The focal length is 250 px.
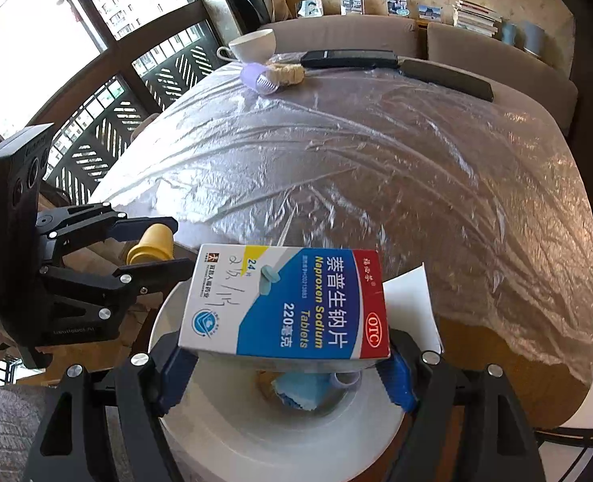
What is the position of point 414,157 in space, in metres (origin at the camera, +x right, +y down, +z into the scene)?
(0.101, -0.071, 0.185)

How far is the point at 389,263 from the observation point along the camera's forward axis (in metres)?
0.148

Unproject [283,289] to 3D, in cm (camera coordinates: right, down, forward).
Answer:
(-0.5, 1.8, 9.0)

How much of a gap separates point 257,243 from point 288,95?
0.218 meters

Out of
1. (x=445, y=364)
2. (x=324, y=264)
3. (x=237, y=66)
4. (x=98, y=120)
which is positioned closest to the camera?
(x=445, y=364)

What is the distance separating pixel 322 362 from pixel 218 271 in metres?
0.053

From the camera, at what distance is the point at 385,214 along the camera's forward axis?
0.542 feet

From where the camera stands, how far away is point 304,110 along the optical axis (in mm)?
254

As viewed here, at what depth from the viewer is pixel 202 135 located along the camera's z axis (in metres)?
0.285

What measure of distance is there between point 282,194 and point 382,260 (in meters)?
0.094

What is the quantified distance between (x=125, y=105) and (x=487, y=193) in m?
1.399

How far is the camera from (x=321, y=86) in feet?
0.915

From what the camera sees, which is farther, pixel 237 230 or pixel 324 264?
pixel 237 230

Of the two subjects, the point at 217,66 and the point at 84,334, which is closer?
the point at 84,334

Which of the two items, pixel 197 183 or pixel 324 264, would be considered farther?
pixel 197 183

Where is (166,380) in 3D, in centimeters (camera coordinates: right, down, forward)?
(-4.3, 4.7, 6.5)

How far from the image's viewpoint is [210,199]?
0.708 feet

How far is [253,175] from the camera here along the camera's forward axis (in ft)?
0.710

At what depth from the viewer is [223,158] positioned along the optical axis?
0.243m

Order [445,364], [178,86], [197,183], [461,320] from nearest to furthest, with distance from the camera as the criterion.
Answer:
[445,364] → [461,320] → [197,183] → [178,86]

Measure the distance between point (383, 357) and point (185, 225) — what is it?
19.3 centimetres

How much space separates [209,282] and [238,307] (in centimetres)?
1.6

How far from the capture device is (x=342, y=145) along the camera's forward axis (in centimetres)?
21.0
